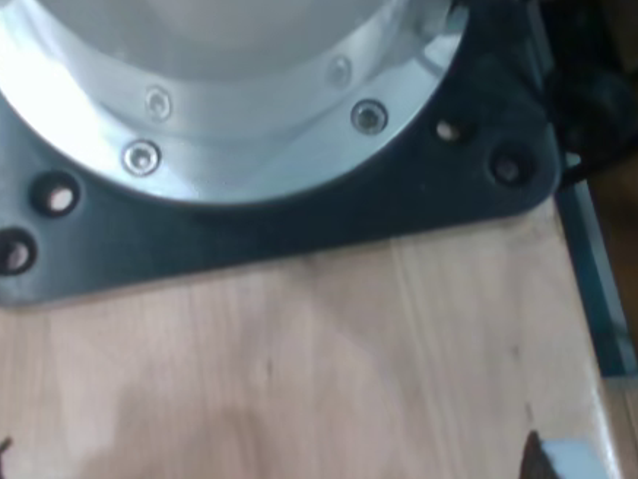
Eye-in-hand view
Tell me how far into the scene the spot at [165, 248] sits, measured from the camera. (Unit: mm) 210 millimeters
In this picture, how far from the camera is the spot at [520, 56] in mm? 221 millimeters
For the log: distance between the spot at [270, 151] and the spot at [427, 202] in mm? 48 millimeters
